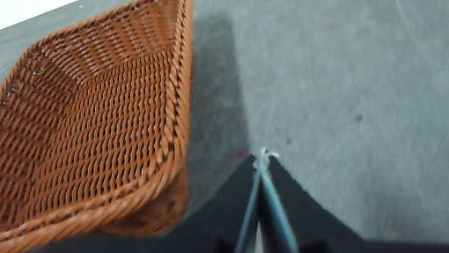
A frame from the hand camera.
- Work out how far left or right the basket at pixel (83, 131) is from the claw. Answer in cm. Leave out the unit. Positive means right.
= -16.1
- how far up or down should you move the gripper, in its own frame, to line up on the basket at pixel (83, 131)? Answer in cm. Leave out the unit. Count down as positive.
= 9.4
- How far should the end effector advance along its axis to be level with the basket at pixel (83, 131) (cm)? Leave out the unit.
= 20.0
